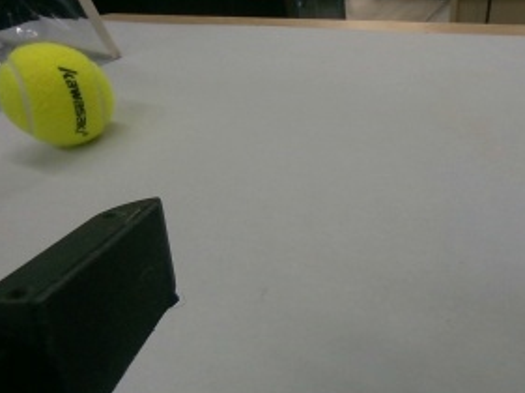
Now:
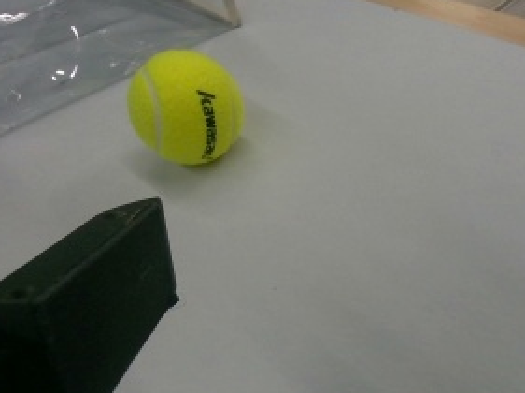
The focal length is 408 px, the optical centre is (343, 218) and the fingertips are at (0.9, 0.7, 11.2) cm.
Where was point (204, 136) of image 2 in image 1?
[72, 107]
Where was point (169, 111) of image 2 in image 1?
[32, 85]
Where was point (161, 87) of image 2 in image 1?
[23, 66]
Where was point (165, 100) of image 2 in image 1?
[27, 76]
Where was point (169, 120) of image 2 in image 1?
[34, 94]
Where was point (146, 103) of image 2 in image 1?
[10, 83]
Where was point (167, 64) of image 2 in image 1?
[27, 50]
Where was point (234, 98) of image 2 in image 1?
[98, 76]
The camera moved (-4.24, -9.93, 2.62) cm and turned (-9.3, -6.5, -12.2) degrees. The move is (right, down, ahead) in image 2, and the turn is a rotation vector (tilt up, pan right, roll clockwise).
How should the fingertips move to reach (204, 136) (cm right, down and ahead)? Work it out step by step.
In image 1: (72, 107)
Lens distortion: small
With the camera's turn undone = (72, 107) rotated by (9.3, 6.5, 12.2) degrees = (154, -10)
Shift in y = -10 − 136 = -146 px
Pixels from centre = -10 − 218 = -228 px
Depth = (focal length × move down − pixels from centre × move ahead) ÷ shift = (408 × (-9.93) − (-228) × 2.62) ÷ (-146) = (-4051.44 − (-597.36)) ÷ (-146) = -3454.08 ÷ (-146) = 23.7 cm
Right of the camera = (x − centre x) × depth ÷ focal length = (204 − 343) × 23.7 ÷ 408 = -8.1 cm
Down from the camera = (y − centre y) × depth ÷ focal length = (136 − 218) × 23.7 ÷ 408 = -4.8 cm
From the fingertips = (right, down, depth) − fingertips = (-8.1, -4.8, 23.7) − (0.9, 0.7, 11.2) = (-9.0, -5.5, 12.5) cm
Between the fingers? no
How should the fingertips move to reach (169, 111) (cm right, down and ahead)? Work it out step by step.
In image 1: (32, 85)
Lens distortion: small
With the camera's turn undone = (32, 85) rotated by (9.3, 6.5, 12.2) degrees = (120, -40)
Shift in y = -40 − 111 = -151 px
Pixels from centre = -40 − 218 = -258 px
Depth = (focal length × move down − pixels from centre × move ahead) ÷ shift = (408 × (-9.93) − (-258) × 2.62) ÷ (-151) = (-4051.44 − (-675.96)) ÷ (-151) = -3375.48 ÷ (-151) = 22.4 cm
Right of the camera = (x − centre x) × depth ÷ focal length = (169 − 343) × 22.4 ÷ 408 = -9.6 cm
Down from the camera = (y − centre y) × depth ÷ focal length = (111 − 218) × 22.4 ÷ 408 = -5.9 cm
From the fingertips = (right, down, depth) − fingertips = (-9.6, -5.9, 22.4) − (0.9, 0.7, 11.2) = (-10.5, -6.6, 11.2) cm
Between the fingers? no
